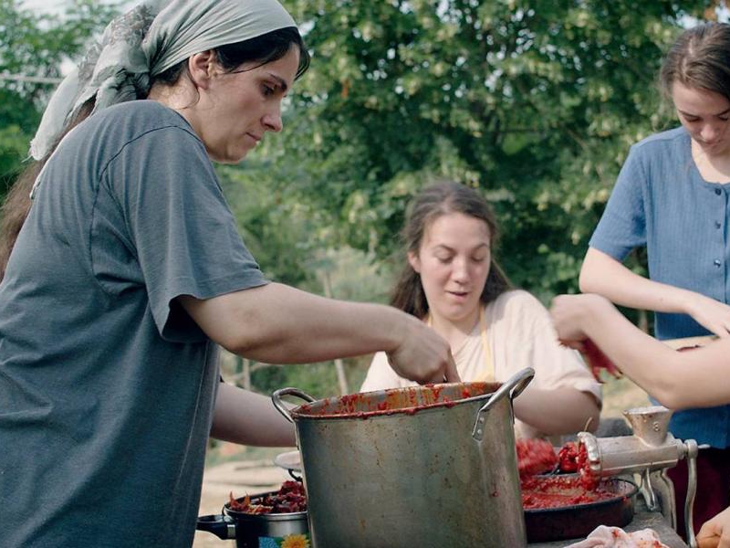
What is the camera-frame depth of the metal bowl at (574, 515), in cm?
225.6
